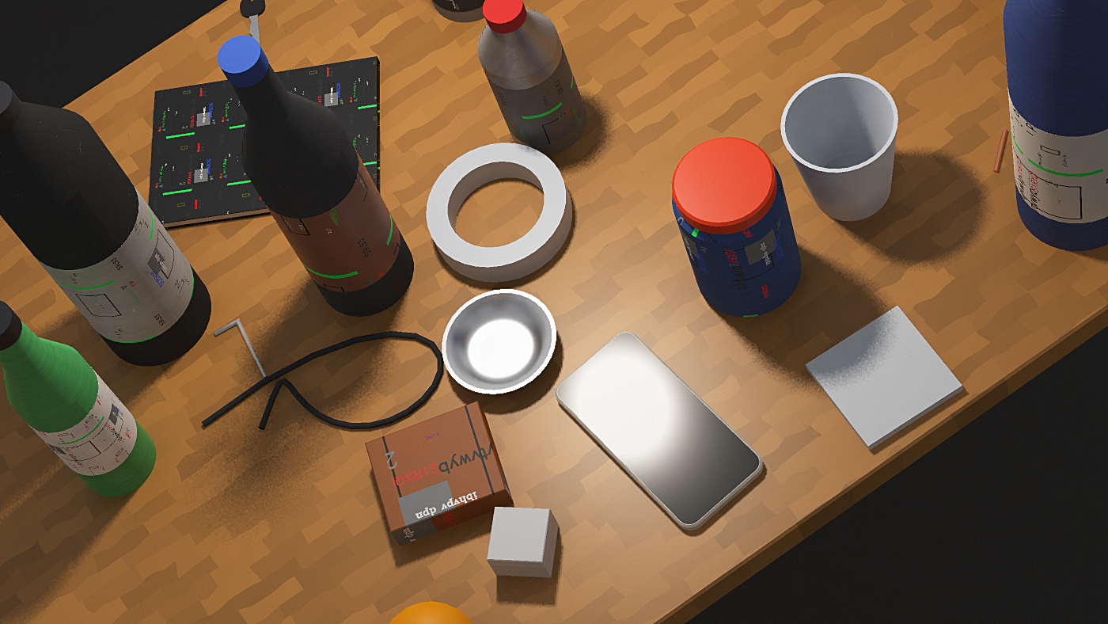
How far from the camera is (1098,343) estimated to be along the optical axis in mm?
2384

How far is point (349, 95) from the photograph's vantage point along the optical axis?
1855mm

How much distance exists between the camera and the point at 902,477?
236.0cm

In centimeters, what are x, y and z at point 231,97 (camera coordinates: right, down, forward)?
(-26.3, -17.4, 187.9)

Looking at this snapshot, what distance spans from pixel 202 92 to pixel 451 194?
25.5cm

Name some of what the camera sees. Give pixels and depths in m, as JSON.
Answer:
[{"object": "hex key", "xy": [247, 342], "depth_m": 1.773}, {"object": "cup", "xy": [841, 139], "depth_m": 1.723}]

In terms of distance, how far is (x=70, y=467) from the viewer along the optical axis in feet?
5.60

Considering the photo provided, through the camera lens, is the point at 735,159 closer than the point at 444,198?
Yes

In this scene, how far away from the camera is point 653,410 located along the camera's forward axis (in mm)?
1666

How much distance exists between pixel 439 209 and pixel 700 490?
31.3cm

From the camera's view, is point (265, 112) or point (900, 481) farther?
point (900, 481)

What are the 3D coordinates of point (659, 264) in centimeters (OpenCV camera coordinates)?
(7.9, -3.5, 173.1)

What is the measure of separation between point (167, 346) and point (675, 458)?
408 mm

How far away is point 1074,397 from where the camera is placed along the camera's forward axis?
2361 millimetres

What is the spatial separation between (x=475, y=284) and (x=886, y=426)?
0.34 metres

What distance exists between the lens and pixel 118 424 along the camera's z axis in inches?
66.13

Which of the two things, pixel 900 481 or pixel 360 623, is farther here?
pixel 900 481

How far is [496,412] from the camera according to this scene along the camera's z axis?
1702mm
